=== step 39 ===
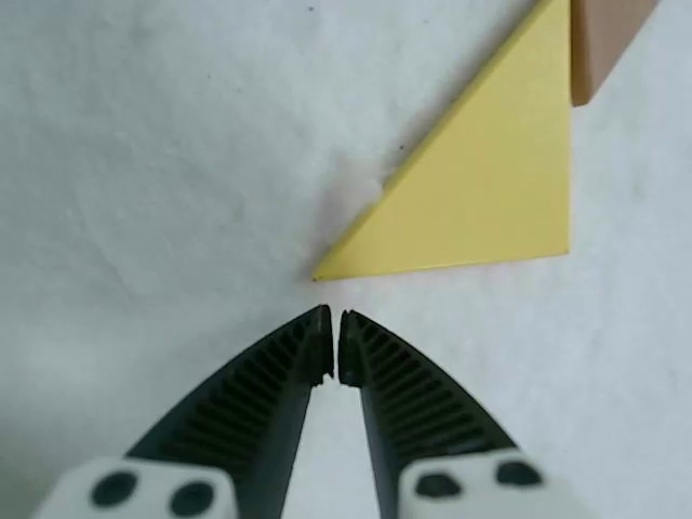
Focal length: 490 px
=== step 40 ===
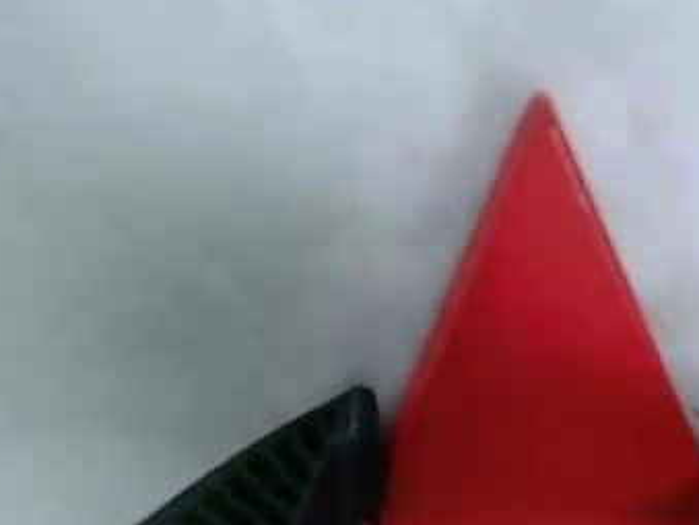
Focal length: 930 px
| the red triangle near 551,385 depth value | 118 mm |
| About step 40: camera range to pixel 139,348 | 127 mm |
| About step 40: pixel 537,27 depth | 101 mm |
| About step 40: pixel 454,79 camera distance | 105 mm |
